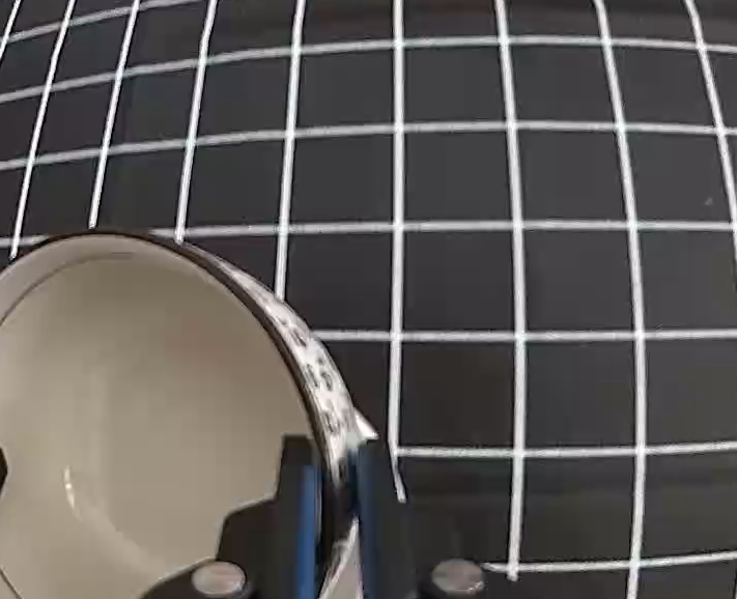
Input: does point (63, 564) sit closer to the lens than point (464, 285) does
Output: yep
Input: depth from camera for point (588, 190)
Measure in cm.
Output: 25.6 centimeters
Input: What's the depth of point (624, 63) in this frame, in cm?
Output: 26.6 centimeters
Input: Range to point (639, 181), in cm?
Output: 25.4 centimeters
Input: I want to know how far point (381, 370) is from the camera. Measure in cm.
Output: 25.5 centimeters
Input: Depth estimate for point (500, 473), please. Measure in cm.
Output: 23.9 centimeters
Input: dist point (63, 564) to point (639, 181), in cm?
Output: 25.5 centimeters
